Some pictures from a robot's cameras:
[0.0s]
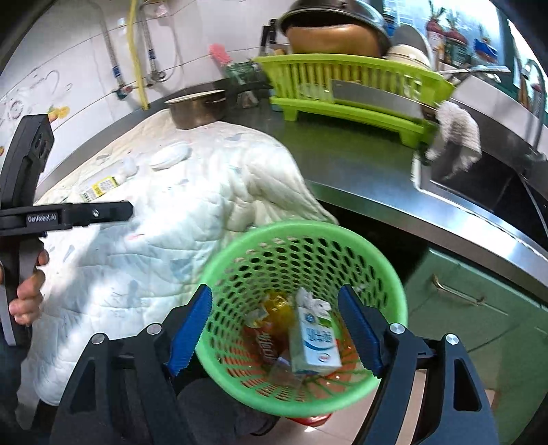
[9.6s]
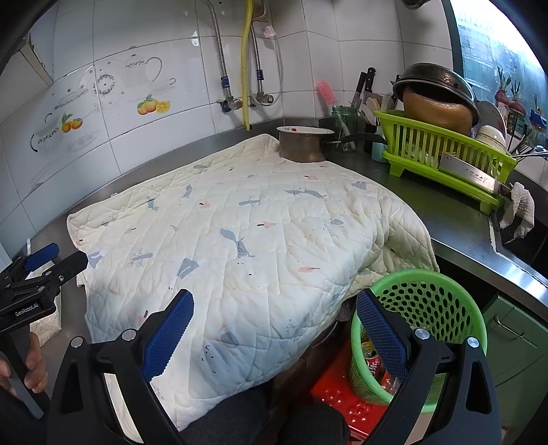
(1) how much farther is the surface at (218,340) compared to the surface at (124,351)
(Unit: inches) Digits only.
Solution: 6.3
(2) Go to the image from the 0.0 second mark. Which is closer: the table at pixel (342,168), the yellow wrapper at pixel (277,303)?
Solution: table
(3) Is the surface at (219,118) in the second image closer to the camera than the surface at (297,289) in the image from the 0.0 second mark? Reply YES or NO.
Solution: NO
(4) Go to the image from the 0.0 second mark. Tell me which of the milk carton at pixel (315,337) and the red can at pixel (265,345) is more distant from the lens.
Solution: red can
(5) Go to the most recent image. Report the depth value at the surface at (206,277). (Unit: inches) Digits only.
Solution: 11.7
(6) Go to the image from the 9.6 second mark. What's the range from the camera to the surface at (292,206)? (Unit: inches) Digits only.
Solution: 16.5
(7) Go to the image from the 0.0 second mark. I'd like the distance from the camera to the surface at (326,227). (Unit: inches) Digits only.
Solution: 12.2
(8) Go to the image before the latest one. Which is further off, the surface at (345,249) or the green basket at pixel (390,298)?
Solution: surface at (345,249)
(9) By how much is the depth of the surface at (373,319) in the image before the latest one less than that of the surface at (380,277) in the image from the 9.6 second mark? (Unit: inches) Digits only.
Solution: 14.9
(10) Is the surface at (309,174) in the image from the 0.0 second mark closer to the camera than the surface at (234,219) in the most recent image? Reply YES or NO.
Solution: YES
